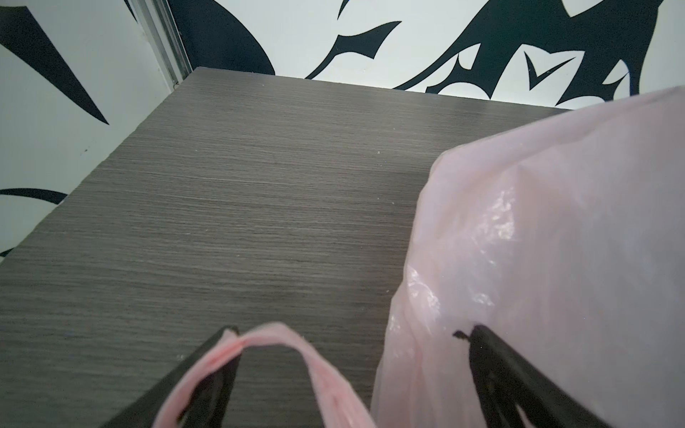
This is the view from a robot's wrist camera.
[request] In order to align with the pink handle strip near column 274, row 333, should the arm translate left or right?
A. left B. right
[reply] A. left
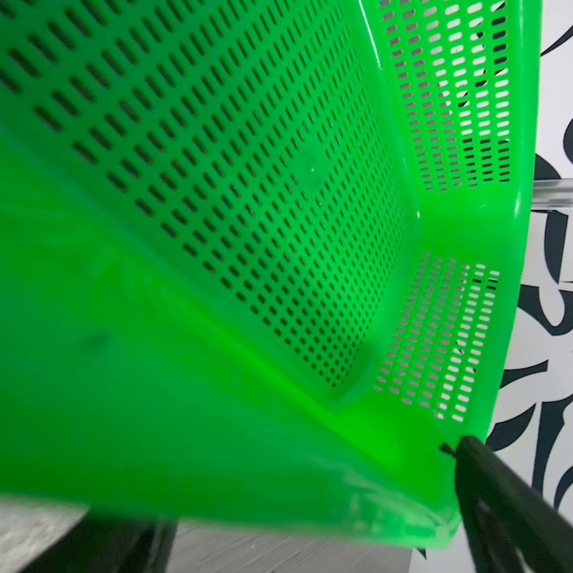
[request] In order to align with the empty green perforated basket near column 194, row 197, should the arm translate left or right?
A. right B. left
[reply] B. left
